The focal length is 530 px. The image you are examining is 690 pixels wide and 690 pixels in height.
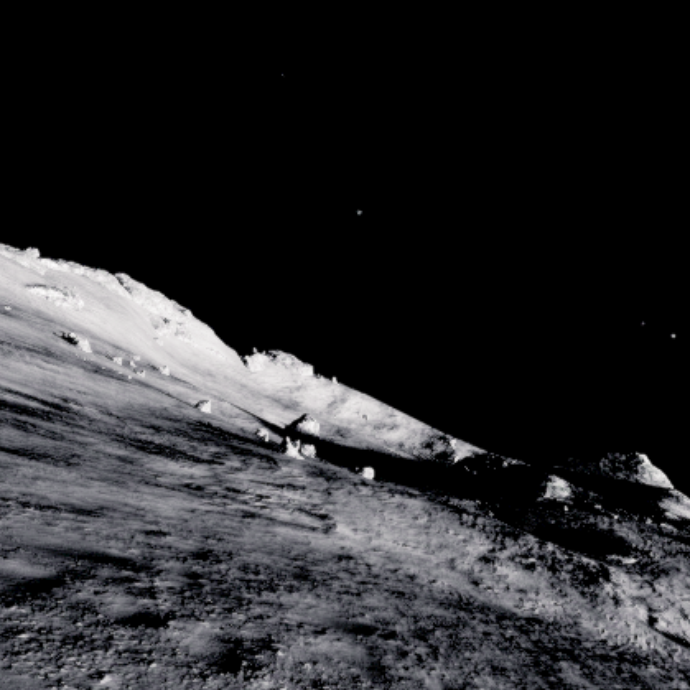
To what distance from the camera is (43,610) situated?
16.9 feet

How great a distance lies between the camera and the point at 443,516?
93.3 ft

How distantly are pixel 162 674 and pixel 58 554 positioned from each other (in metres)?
2.99

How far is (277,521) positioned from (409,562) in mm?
5025

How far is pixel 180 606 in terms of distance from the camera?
6.48m

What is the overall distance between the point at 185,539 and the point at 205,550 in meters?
0.57

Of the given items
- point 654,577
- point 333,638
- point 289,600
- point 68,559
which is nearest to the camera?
point 68,559

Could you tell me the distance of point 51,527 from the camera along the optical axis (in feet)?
25.8

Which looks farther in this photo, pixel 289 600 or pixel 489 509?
pixel 489 509

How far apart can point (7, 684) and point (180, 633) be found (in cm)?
212

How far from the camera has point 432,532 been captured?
2412 centimetres

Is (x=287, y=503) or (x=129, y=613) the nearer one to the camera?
(x=129, y=613)

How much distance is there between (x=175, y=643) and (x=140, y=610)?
789 millimetres

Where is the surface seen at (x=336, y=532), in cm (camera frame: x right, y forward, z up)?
(-23, 1884, -691)

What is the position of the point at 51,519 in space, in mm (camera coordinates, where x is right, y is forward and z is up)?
(-4427, 8257, -2711)

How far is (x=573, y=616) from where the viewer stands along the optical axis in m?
18.6

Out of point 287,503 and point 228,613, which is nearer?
point 228,613

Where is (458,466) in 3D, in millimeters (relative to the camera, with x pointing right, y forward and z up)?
(17089, 76169, -18453)

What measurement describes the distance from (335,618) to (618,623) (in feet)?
57.3

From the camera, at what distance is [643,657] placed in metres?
16.1

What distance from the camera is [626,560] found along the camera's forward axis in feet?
113

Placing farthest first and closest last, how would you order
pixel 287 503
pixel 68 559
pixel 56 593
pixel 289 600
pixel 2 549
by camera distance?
pixel 287 503, pixel 289 600, pixel 68 559, pixel 2 549, pixel 56 593

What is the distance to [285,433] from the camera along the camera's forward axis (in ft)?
244
